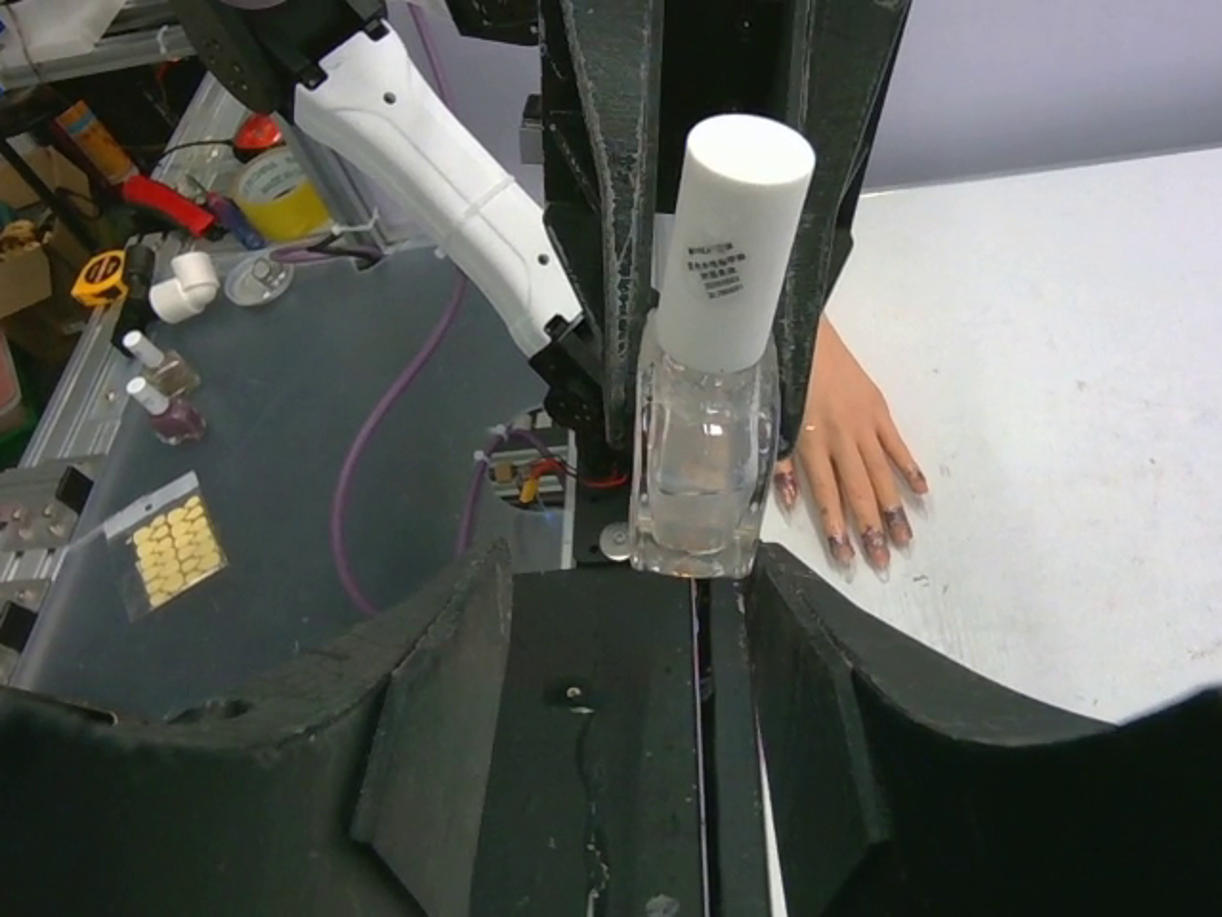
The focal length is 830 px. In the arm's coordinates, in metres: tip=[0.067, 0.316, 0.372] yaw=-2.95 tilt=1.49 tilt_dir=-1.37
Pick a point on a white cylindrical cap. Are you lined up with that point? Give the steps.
White cylindrical cap: at (741, 230)
Where the gripper would land if lowered vertically: (761, 882)
Offset right in the image ≈ 0.026 m (measured parallel to the ground, though from here the point appears left of the landing spot)
Offset up in the image ≈ 0.006 m
Image right, in the arm's axes = (cos(yaw), sin(yaw)) = (cos(-2.95), sin(-2.95)) = (-0.982, -0.190)
Image up, in the arm's axes = (-sin(yaw), cos(yaw)) = (0.190, -0.982)
Move = offset right · image right + offset up · image up = 0.026 · (-0.982, -0.190) + 0.006 · (0.190, -0.982) = (-0.024, -0.011) m
Goal = tip + move = (0.067, 0.316) + (-0.024, -0.011) = (0.043, 0.305) m
Length of the move = √((-0.024)² + (-0.011)²) = 0.026 m
Lined up (within 0.02 m)? 0.026 ≥ 0.02, so no
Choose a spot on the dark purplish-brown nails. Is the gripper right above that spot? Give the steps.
Dark purplish-brown nails: at (871, 535)
Where the gripper would land if lowered vertically: (761, 882)
Offset right in the image ≈ 0.088 m
Offset up in the image ≈ 0.195 m
Image right, in the arm's axes = (cos(yaw), sin(yaw)) = (cos(-2.95), sin(-2.95)) = (-0.982, -0.190)
Image up, in the arm's axes = (-sin(yaw), cos(yaw)) = (0.190, -0.982)
Move = offset right · image right + offset up · image up = 0.088 · (-0.982, -0.190) + 0.195 · (0.190, -0.982) = (-0.049, -0.208) m
Goal = tip + move = (0.067, 0.316) + (-0.049, -0.208) = (0.018, 0.108) m
Length of the move = √((-0.049)² + (-0.208)²) = 0.214 m
Lined up (within 0.02 m)? 0.214 ≥ 0.02, so no
